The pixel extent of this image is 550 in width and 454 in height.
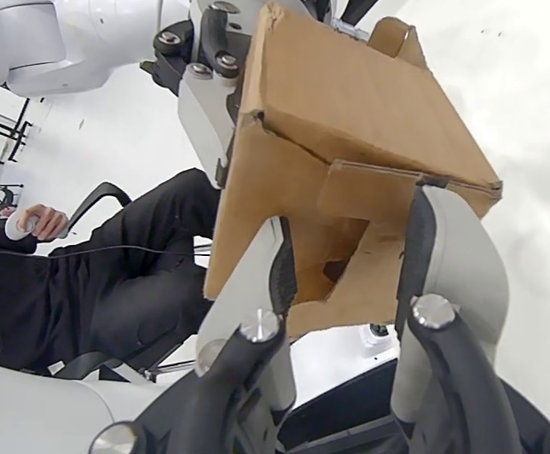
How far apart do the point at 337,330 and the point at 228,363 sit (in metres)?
0.721

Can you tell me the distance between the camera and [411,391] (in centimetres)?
8.4

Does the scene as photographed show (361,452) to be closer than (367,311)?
No

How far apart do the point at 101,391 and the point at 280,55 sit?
0.331 m

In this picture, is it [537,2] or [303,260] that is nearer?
[303,260]

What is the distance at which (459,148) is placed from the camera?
0.134 m

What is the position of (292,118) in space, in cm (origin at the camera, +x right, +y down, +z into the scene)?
(0.4, -3.0, 11.2)

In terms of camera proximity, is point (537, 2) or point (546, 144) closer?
point (546, 144)

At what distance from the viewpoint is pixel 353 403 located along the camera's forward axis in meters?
0.731

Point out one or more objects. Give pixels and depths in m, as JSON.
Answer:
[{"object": "carton", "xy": [356, 128], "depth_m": 0.119}]

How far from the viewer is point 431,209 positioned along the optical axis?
0.100m

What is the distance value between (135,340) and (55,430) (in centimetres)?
67.5

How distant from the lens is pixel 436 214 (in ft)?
0.321

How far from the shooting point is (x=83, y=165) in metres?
3.311

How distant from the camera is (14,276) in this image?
1.013 m

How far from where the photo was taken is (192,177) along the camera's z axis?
104.9 cm

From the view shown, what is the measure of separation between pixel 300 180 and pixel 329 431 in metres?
0.784

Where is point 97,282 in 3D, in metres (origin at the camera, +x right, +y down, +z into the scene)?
(-0.401, 0.122, 1.010)
